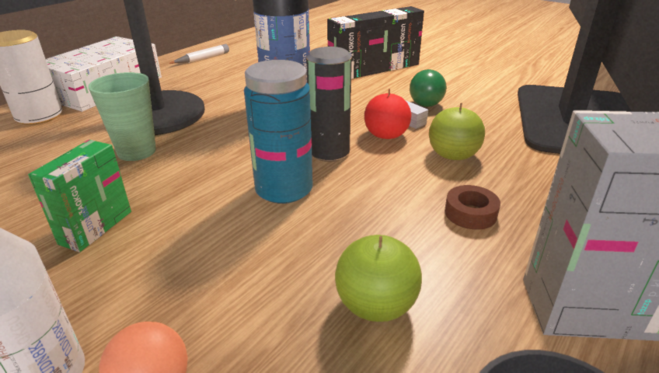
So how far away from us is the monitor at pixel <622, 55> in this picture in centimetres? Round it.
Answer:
56
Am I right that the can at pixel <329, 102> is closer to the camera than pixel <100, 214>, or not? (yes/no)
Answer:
No.
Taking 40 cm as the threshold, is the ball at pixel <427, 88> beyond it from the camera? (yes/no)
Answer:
Yes.
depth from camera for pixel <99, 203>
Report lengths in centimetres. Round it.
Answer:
48
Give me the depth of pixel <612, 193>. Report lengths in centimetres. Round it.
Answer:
31
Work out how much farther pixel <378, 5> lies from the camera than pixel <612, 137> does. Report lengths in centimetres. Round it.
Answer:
100
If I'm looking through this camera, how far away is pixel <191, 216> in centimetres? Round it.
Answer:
52
